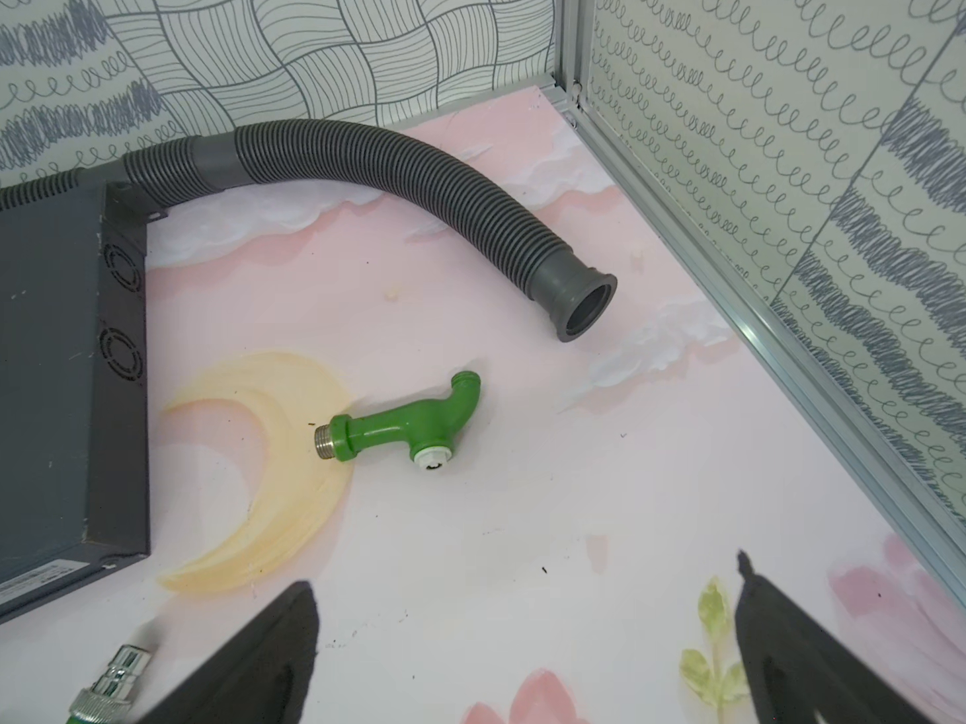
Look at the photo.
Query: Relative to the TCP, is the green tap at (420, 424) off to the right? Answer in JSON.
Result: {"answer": false}
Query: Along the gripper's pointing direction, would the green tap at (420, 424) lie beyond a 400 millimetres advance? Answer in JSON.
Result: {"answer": false}
